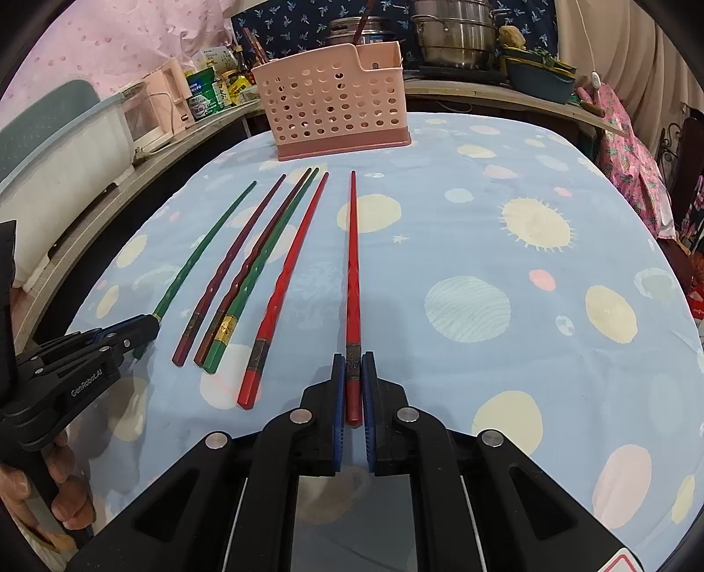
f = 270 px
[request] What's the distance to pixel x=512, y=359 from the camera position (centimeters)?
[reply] 11.8 cm
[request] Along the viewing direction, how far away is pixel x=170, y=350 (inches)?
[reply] 6.3 in
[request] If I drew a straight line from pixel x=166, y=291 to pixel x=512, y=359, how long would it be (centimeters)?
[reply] 26.4 cm
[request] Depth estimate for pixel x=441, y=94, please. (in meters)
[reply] 0.532 m
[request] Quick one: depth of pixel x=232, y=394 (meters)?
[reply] 0.133 m
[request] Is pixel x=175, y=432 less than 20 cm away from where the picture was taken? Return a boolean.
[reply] true
